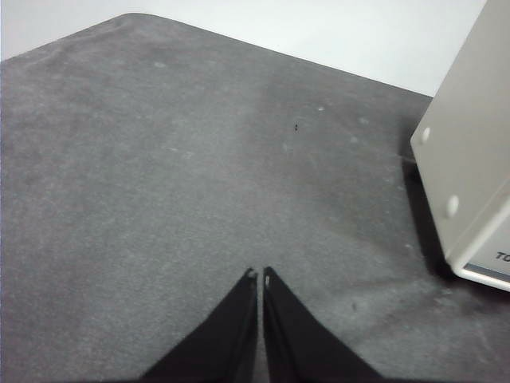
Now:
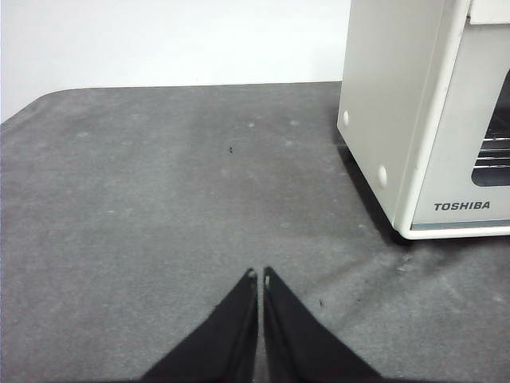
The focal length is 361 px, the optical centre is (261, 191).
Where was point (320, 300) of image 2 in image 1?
[354, 303]
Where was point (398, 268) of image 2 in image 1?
[436, 299]
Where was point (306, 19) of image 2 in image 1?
[409, 20]
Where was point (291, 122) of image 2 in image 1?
[360, 119]
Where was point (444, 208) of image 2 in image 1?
[505, 259]
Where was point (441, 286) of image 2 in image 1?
[473, 330]
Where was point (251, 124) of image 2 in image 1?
[321, 108]
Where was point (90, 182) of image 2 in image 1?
[158, 114]
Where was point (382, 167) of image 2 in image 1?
[454, 197]
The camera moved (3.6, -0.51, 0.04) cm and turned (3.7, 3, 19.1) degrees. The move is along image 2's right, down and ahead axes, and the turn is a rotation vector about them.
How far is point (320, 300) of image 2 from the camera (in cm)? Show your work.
Same point in image 1: (354, 303)
Lens distortion: small
Corrected for the turn = (354, 303) rotated by (-3.7, -3, -19.1) degrees = (371, 293)
Shift in x = 371 − 320 = 51 px
Pixels from centre = 371 − 261 = 110 px
Depth = (focal length × move right − pixels from centre × move ahead) / shift = (361 × 3.6 − 110 × 0.04) / 51 = (1299.6 − 4.4) / 51 = 1295.2 / 51 = 25.4 cm
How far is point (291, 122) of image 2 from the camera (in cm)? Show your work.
Same point in image 1: (360, 119)
Lens distortion: small
Corrected for the turn = (360, 119) rotated by (-3.7, -3, -19.1) degrees = (315, 119)
Shift in x = 315 − 291 = 24 px
Pixels from centre = 315 − 261 = 54 px
Depth = (focal length × move right − pixels from centre × move ahead) / shift = (361 × 3.6 − 54 × 0.04) / 24 = (1299.6 − 2.16) / 24 = 1297.44 / 24 = 54.1 cm
